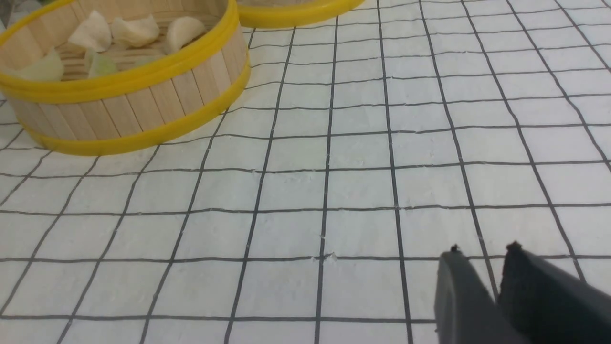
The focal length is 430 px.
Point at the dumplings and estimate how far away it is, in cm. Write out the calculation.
Position in the image: (134, 30)
Opposite edges: (112, 33), (159, 30)
Size in pixels = √((159 − 112)² + (33 − 30)²) = 47 px
True size ≈ 4.7 cm
Depth = focal length × true size / size in pixels = 430 × 4.7 / 47 = 43.0 cm
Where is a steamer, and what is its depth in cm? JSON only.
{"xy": [138, 108], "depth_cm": 35.3}
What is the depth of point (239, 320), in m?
0.25
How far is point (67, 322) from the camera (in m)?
0.26
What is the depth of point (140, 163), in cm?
35.9
